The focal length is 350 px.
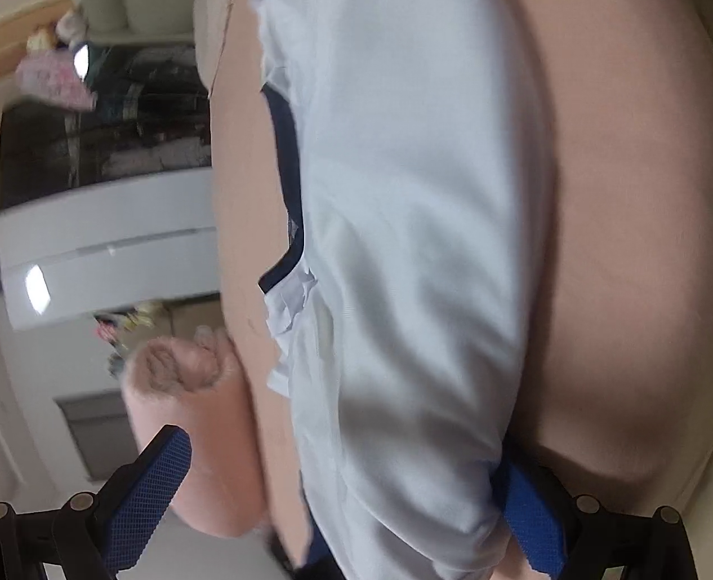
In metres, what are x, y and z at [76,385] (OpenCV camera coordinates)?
(-1.885, 0.592, 1.722)

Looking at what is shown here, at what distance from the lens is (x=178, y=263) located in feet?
5.756

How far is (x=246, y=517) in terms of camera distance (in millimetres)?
797

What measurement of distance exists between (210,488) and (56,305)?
5.095 feet

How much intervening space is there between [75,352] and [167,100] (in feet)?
5.513

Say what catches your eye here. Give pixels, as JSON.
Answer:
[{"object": "pink cover", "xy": [647, 224]}, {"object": "shirt", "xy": [405, 280]}]

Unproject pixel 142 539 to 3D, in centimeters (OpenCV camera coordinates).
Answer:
(-5.5, 6.3, 6.0)

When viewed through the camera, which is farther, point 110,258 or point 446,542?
point 110,258

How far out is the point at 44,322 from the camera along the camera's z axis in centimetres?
139.8

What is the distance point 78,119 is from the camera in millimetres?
1384

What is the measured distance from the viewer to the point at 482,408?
82 mm

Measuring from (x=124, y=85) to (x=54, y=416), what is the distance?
7.570ft

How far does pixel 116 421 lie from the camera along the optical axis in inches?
77.40

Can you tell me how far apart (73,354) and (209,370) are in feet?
4.986

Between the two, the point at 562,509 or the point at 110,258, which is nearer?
the point at 562,509

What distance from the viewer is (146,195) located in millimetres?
1623

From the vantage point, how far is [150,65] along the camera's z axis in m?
1.529

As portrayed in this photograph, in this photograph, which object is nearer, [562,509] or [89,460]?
[562,509]
